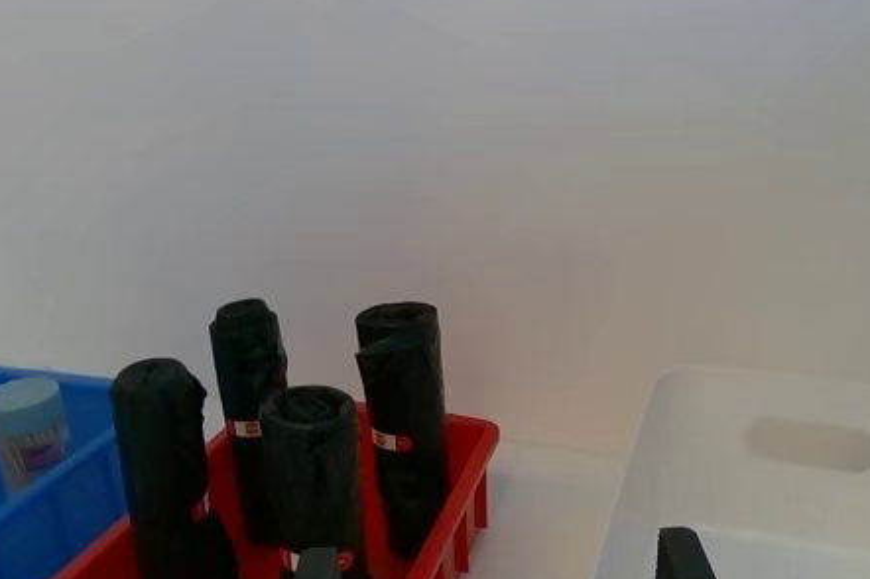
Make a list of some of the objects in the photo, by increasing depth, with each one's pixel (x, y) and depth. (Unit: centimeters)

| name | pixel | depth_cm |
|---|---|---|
| black garbage bag roll | [398, 359] | 43.0 |
| black garbage bag roll | [250, 361] | 45.2 |

